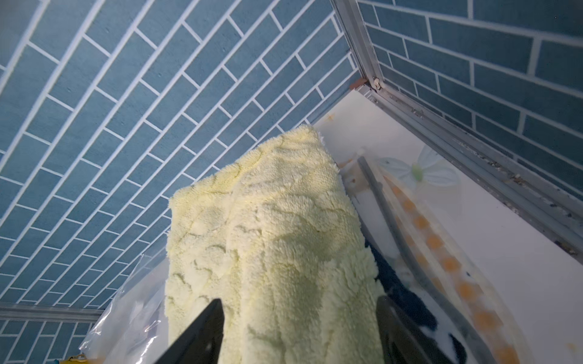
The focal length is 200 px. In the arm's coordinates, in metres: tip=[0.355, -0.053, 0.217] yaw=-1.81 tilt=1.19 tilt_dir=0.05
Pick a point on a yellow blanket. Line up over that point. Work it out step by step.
Yellow blanket: at (266, 248)
Spot straight below the gripper: (345, 317)
Gap right in the image ≈ -0.051 m
Gap up in the image ≈ 0.046 m
Image right, in the arm's axes = (cos(yaw), sin(yaw)) = (cos(-1.81), sin(-1.81)) = (-0.237, -0.972)
Image up, in the arm's axes = (-sin(yaw), cos(yaw)) = (0.972, -0.237)
Move = gap right × image right + gap up × image up = -0.051 × (-0.237, -0.972) + 0.046 × (0.972, -0.237) = (0.057, 0.039) m
New position = tip + move = (0.355, -0.053) + (0.057, 0.039) = (0.412, -0.014) m
Distance to move = √(0.057² + 0.039²) = 0.069 m
Already lined up (within 0.02 m)? 0.069 ≥ 0.02, so no
